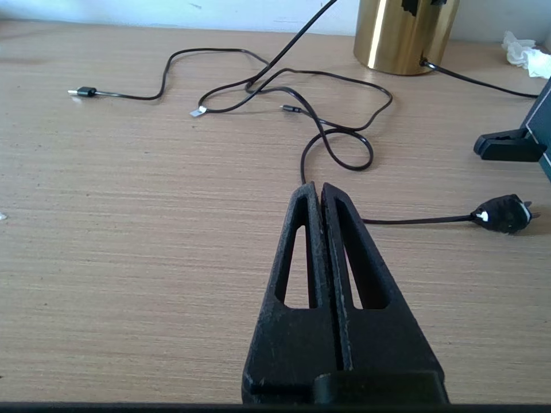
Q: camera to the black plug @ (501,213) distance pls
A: 31.8 cm
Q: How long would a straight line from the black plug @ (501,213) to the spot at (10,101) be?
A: 54.3 cm
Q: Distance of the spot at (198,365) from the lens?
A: 24.5 cm
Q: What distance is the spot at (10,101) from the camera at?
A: 44.3 cm
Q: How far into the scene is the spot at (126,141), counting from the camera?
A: 39.7 cm
